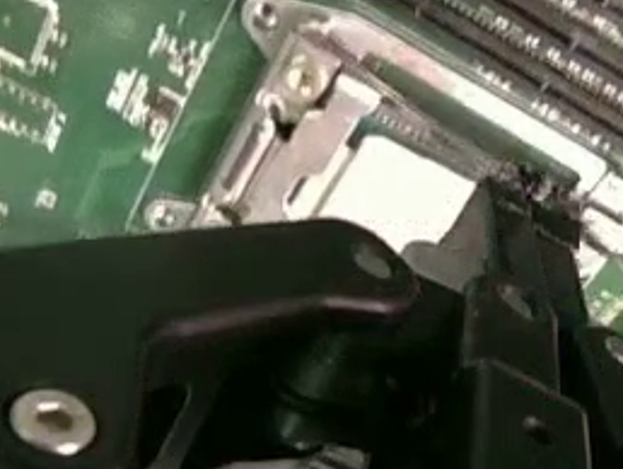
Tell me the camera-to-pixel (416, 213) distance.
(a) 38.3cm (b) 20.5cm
(b)
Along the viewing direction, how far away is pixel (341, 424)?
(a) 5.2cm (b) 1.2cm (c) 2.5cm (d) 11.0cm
(d)
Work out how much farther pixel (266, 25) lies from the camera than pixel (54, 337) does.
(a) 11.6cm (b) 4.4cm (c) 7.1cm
(a)
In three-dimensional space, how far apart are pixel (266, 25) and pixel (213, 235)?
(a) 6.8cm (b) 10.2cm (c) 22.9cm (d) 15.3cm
(b)
